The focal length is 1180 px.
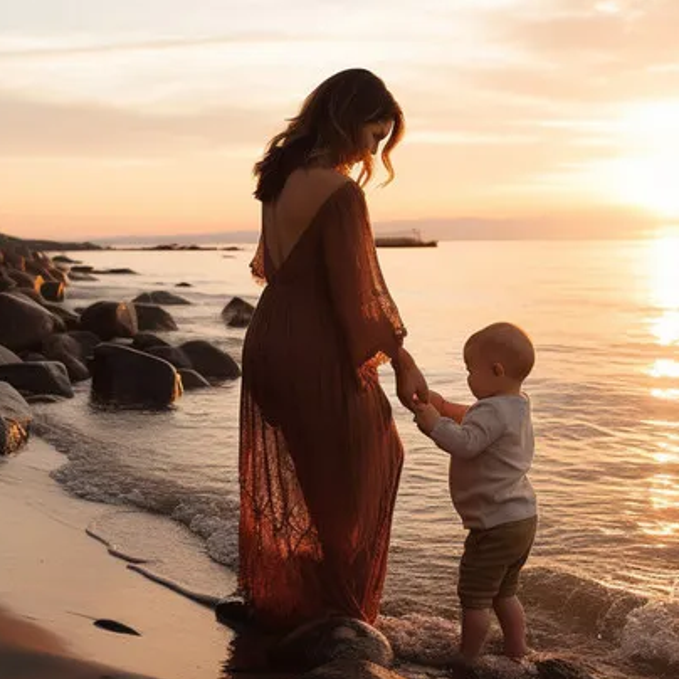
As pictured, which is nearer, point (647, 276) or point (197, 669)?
point (197, 669)

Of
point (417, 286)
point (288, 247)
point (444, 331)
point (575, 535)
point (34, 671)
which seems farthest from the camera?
point (417, 286)

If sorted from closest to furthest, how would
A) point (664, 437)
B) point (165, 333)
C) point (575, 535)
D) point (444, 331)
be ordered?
point (575, 535), point (664, 437), point (165, 333), point (444, 331)

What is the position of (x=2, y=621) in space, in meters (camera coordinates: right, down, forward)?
(-1.35, 1.13, 4.80)

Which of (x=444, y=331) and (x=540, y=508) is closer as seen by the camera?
(x=540, y=508)

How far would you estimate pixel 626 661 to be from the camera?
18.7ft

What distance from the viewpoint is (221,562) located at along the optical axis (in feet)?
23.5

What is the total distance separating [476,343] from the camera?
5.44m

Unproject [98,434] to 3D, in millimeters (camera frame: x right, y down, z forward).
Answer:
(-2361, 933, 11738)

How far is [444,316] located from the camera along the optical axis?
34601mm

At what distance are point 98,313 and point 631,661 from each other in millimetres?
15700

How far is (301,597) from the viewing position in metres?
5.46

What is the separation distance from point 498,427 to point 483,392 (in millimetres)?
224

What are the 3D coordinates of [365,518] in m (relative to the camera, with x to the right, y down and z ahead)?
(0.12, 0.82, 5.39)

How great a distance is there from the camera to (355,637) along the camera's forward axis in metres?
5.08

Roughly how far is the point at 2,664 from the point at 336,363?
6.15 ft

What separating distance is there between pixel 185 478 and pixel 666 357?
14.6 meters

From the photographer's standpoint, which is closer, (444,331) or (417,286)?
(444,331)

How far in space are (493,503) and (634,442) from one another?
7.45 metres

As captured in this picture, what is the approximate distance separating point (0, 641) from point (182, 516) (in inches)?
151

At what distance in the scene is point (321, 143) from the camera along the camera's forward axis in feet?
16.9

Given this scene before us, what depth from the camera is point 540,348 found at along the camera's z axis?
78.9 feet

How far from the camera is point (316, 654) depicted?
5059 millimetres
